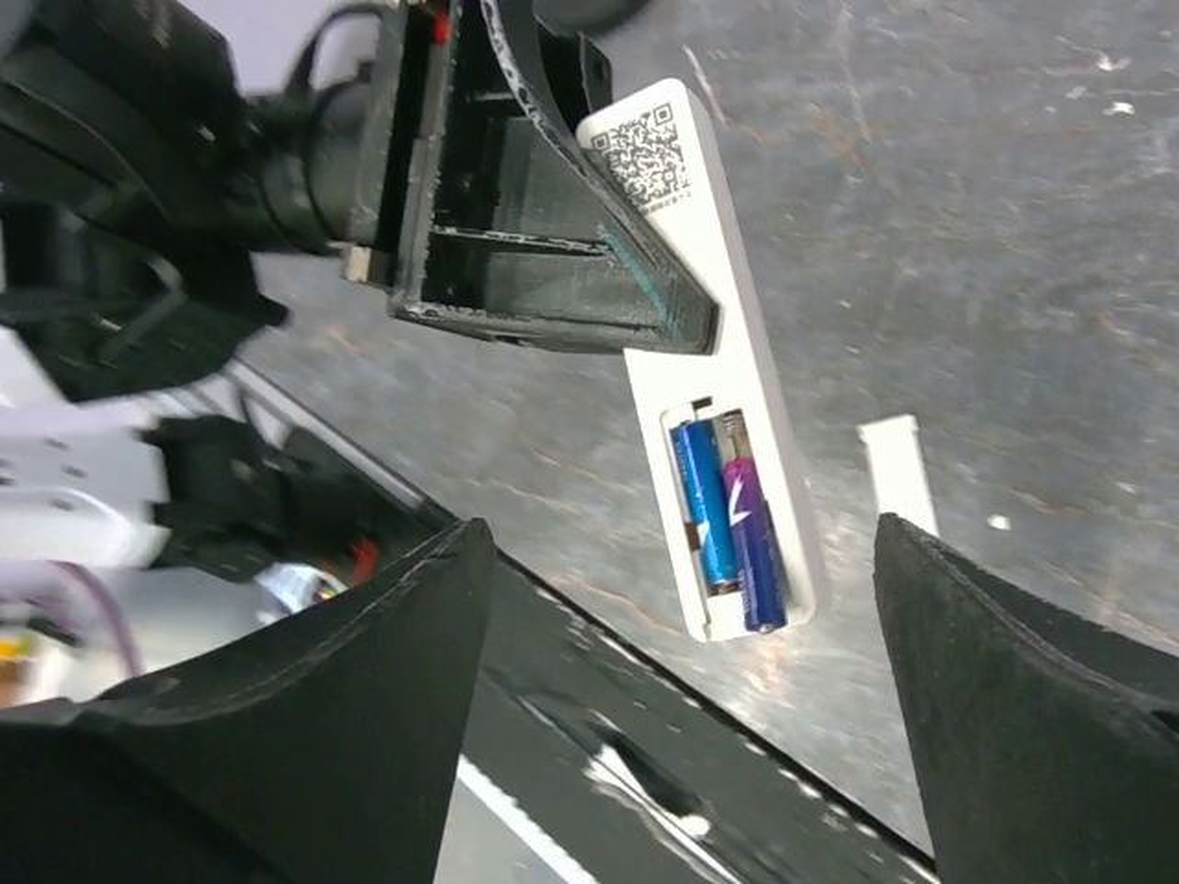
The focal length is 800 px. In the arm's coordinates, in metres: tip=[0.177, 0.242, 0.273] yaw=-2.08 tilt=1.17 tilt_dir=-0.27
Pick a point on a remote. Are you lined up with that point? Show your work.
Remote: pixel (735, 343)
Where the gripper would land if lowered vertically: (789, 555)
Gap right in the picture ≈ -0.008 m
Gap up in the picture ≈ 0.053 m
Picture right, in the arm's axes = (cos(yaw), sin(yaw)) = (cos(-2.08), sin(-2.08)) = (-0.487, -0.873)
Picture up, in the arm's axes = (-sin(yaw), cos(yaw)) = (0.873, -0.487)
Move = gap right × picture right + gap up × picture up = -0.008 × (-0.487, -0.873) + 0.053 × (0.873, -0.487) = (0.050, -0.019) m
Goal = tip + move = (0.177, 0.242) + (0.050, -0.019) = (0.227, 0.223) m
Distance to move = √(0.050² + (-0.019)²) = 0.053 m
Lined up (within 0.02 m)? 0.053 ≥ 0.02, so no
